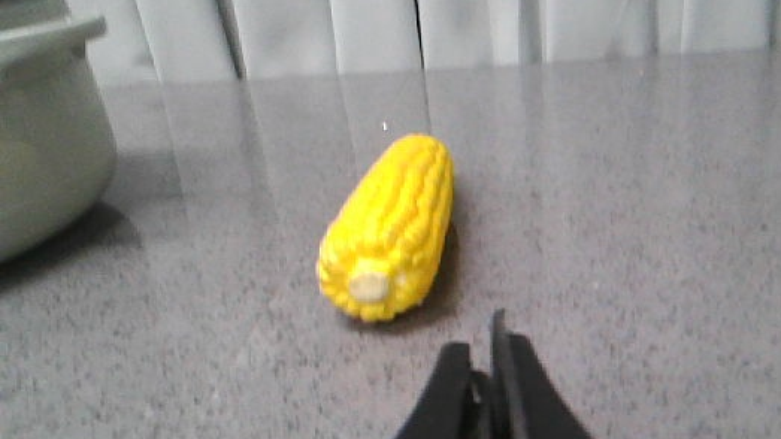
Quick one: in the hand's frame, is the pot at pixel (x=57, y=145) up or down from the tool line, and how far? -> down 4 centimeters
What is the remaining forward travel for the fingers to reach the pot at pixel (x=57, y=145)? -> 27 centimeters
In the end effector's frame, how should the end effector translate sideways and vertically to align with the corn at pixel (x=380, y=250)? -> left 4 centimeters, down 5 centimeters
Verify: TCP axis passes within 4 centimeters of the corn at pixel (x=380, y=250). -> nope
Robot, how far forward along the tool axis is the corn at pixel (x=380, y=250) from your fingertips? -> 17 centimeters
